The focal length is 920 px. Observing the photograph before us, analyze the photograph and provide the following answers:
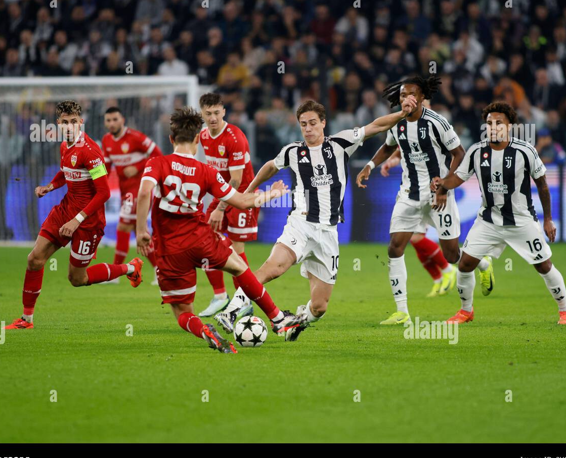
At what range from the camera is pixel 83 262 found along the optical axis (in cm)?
843

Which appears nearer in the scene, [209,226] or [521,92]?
[209,226]

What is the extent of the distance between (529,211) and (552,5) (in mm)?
12004

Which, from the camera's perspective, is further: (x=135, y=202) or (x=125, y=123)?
(x=125, y=123)

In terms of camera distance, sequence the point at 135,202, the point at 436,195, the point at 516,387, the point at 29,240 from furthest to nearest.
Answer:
the point at 29,240 → the point at 135,202 → the point at 436,195 → the point at 516,387

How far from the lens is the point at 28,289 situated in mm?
8165

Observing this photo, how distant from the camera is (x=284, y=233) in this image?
25.0 feet

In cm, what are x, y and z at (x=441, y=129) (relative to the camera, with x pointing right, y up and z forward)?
(153, 96, 881)

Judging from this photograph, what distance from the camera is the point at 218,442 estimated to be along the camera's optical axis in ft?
14.3

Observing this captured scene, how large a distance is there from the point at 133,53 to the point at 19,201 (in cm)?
468

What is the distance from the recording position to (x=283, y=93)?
1817 centimetres

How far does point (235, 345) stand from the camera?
7217 millimetres

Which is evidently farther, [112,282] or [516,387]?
[112,282]

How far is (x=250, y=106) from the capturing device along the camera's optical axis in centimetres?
1808

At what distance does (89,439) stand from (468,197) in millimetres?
12033

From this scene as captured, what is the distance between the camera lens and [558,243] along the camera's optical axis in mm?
16353

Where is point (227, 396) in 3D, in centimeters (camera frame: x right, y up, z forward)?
(-32, -97, 529)

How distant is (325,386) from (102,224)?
3.59 metres

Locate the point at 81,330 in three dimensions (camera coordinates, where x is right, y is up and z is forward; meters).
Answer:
(-1.77, -0.89, 8.04)

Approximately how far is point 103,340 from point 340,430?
11.0 ft

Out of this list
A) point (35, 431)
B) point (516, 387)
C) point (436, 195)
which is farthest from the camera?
point (436, 195)

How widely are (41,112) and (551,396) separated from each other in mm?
13130

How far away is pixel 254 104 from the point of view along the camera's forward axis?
18.1 metres
